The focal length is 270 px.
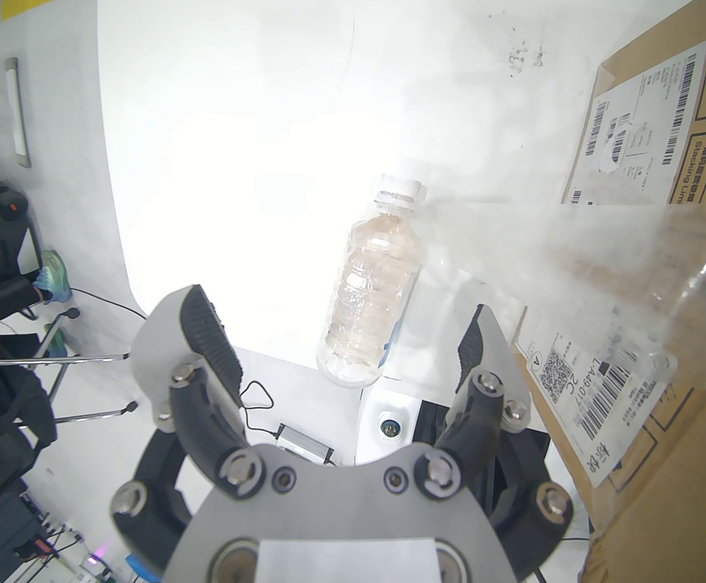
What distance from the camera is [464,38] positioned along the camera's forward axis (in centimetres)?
17.5

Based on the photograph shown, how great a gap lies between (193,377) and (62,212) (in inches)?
68.34

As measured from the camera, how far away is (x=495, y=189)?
0.206 metres

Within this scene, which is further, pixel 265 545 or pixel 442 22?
pixel 442 22

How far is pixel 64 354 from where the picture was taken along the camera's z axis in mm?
1526

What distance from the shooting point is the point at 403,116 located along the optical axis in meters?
0.204

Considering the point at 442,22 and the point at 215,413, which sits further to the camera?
the point at 442,22

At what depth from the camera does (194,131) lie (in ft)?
0.827

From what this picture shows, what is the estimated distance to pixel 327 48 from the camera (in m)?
0.199

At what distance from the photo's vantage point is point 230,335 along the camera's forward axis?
0.338 metres

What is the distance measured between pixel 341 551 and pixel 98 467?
3.000 meters

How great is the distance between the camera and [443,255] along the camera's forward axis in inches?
9.24

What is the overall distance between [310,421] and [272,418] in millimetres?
208

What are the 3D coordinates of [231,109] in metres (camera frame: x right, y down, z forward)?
(-0.104, -0.170, 0.236)

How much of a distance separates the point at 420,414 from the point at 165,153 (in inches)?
25.89

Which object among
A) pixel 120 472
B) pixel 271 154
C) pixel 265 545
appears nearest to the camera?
pixel 265 545

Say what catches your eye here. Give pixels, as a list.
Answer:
- clear plastic bottle (369,298)

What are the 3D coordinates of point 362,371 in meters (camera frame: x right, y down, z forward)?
(0.016, 0.067, 0.230)
